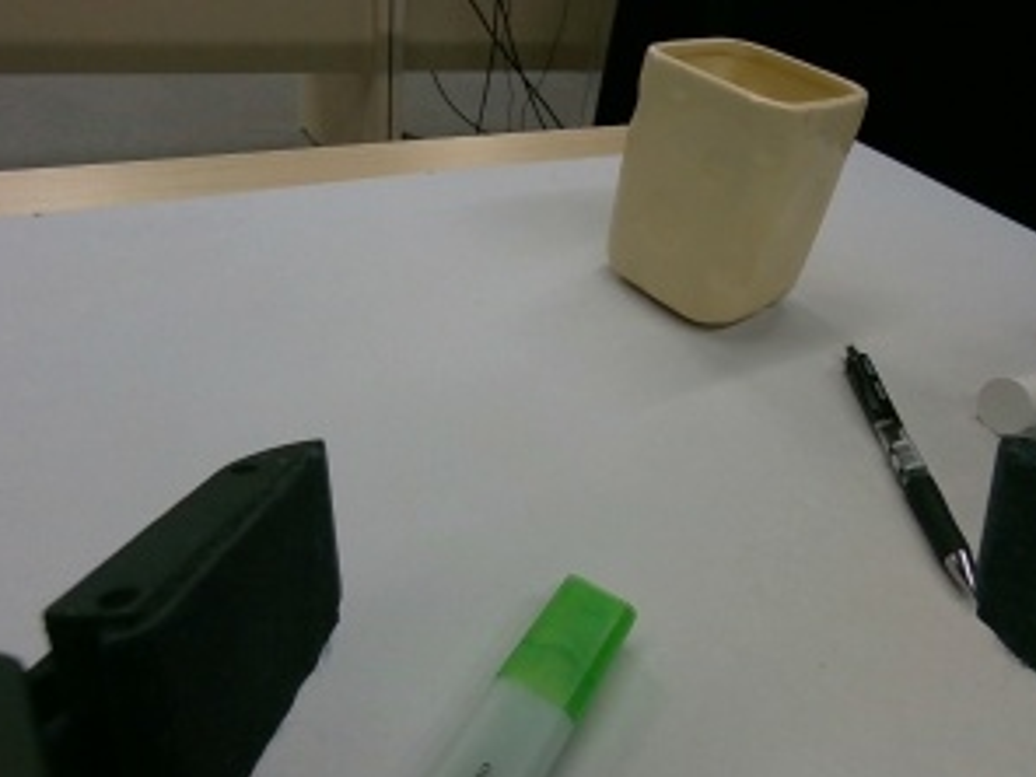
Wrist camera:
**Question:** With columns numbered from the right edge, is the column shift that would bring the cup to the centre positive or negative?
**Answer:** Positive

**Question:** Which side should I shove the cup from, right or left, so it slides out of the frame across the more distant side edge?
**Answer:** Right

